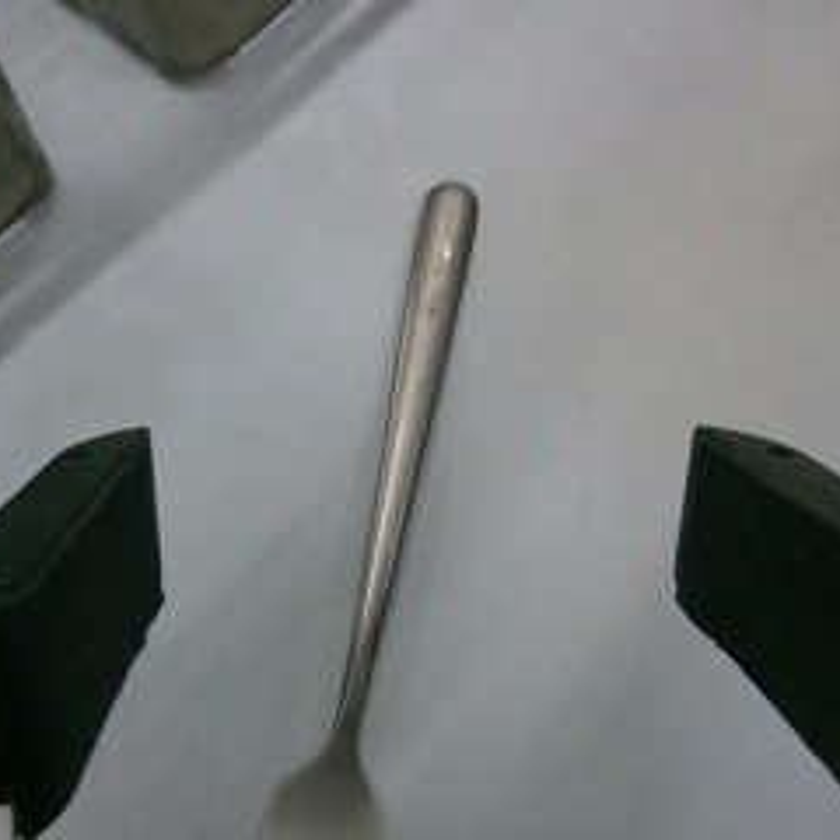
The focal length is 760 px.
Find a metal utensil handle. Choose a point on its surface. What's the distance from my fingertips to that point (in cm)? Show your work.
Where the fingertips would meet: pixel (429, 464), depth ≈ 11.2 cm
Metal utensil handle: pixel (449, 211), depth ≈ 18.3 cm
Ahead = object depth − fingertip depth = 18.3 − 11.2 = 7.1 cm
Right of the fingertips ≈ 1.2 cm
Down from the fingertips ≈ -5.7 cm
Distance = √(ahead² + right² + down²) = √(7.1² + 1.2² + (-5.7)²) = 9.2 cm
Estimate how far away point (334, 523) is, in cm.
16.0
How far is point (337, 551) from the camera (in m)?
0.158
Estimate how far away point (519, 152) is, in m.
0.191
